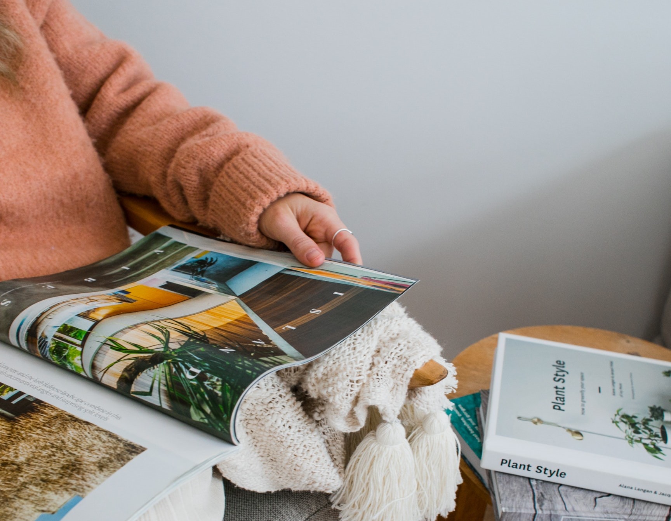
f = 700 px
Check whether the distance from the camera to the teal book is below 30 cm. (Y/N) N
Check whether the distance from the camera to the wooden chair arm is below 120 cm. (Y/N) Y
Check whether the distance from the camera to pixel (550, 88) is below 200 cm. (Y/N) Y
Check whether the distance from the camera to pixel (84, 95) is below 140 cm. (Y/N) Y
